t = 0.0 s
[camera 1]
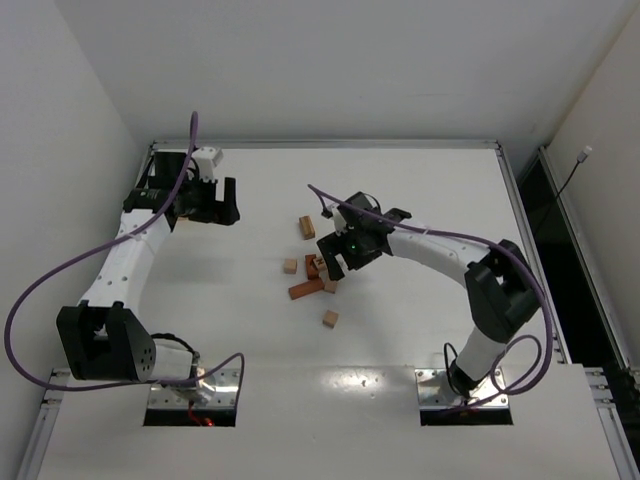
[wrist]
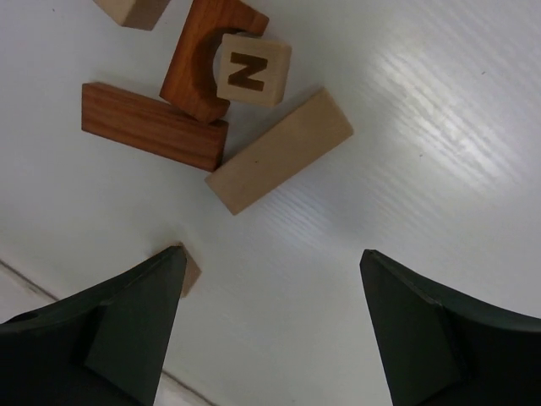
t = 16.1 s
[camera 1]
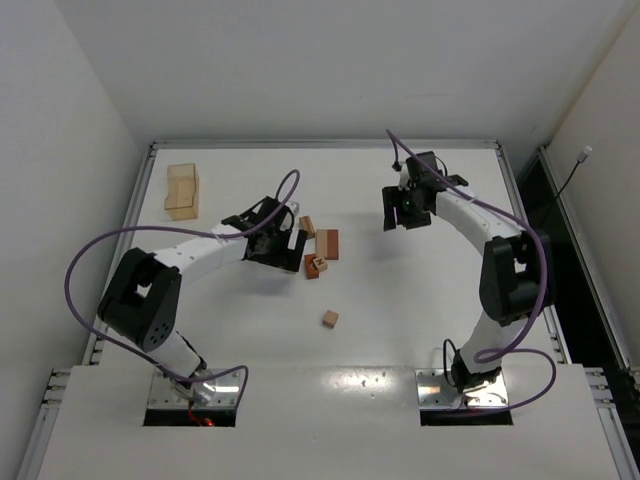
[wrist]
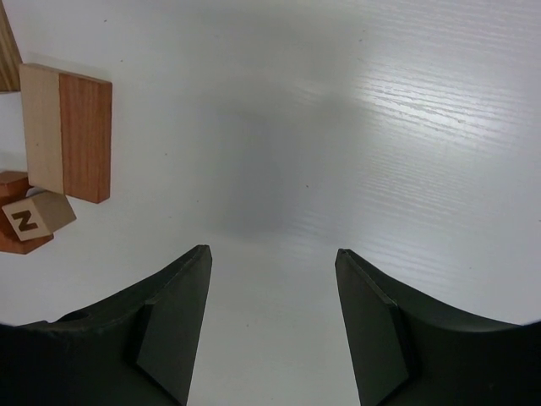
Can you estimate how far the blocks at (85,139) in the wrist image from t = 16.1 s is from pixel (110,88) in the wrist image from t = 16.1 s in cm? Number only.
4.0
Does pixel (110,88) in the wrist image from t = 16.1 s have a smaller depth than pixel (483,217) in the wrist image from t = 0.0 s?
No.
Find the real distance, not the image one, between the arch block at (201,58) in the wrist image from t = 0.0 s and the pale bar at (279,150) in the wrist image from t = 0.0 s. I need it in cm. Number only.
6.2
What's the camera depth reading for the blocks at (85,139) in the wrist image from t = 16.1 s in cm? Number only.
23.3
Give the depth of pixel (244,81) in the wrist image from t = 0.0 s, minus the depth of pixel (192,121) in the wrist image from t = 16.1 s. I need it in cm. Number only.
-6.8
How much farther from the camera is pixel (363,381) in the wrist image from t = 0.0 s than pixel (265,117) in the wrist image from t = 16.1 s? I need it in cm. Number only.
4.4
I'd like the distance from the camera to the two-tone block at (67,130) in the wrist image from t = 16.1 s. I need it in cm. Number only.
23.3
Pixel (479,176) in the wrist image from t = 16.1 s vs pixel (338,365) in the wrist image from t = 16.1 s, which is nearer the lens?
pixel (479,176) in the wrist image from t = 16.1 s
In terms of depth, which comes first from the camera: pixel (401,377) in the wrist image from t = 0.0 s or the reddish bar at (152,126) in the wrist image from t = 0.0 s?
pixel (401,377) in the wrist image from t = 0.0 s
